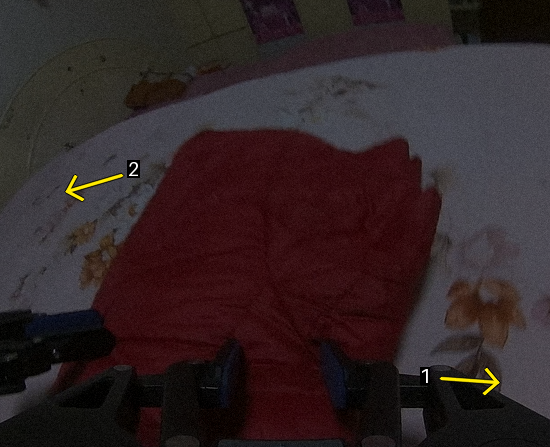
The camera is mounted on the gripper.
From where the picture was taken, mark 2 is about 572 mm away.
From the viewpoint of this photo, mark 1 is 137 mm away.
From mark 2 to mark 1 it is 705 mm.
